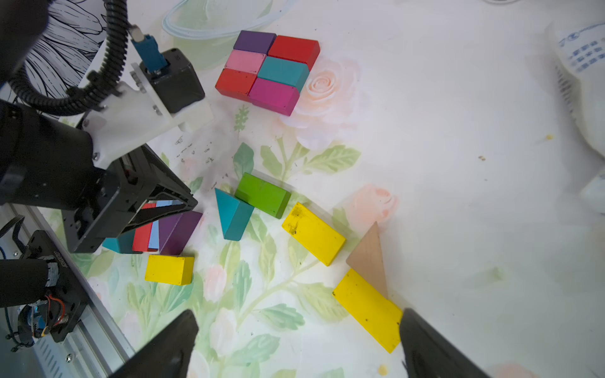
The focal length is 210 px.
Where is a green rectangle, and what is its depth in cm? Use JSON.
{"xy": [257, 192], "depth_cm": 23.5}
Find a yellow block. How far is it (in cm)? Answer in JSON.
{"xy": [303, 225], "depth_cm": 20.9}
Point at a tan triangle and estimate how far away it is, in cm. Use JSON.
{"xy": [364, 260], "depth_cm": 17.1}
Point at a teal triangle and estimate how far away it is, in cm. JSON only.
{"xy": [227, 202], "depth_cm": 22.6}
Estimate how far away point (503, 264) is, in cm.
16.5
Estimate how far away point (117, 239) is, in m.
0.271
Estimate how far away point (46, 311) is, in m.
0.303
